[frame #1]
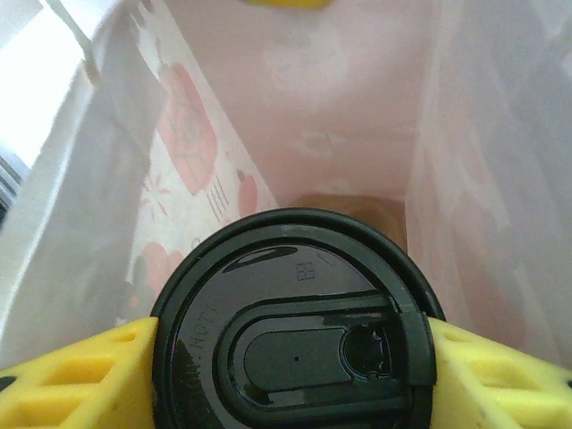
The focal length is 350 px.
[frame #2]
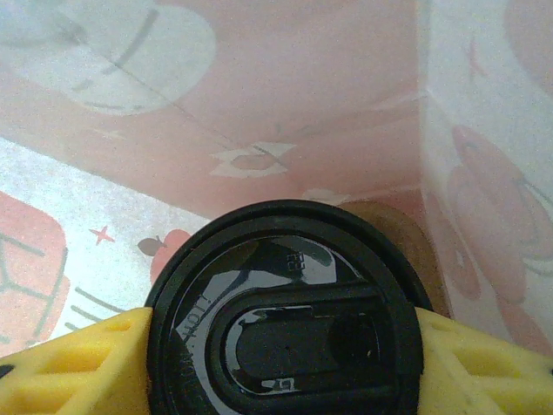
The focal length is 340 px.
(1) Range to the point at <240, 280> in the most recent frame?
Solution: 0.095 m
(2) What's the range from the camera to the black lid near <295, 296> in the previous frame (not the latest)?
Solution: 0.092 m
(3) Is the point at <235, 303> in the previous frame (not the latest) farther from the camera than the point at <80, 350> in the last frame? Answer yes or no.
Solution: yes
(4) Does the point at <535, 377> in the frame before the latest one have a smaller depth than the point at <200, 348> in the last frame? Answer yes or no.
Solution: yes
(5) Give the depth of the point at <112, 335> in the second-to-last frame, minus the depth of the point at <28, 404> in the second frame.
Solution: 0.021 m
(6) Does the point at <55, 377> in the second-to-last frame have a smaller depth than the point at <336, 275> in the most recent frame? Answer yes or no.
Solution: yes
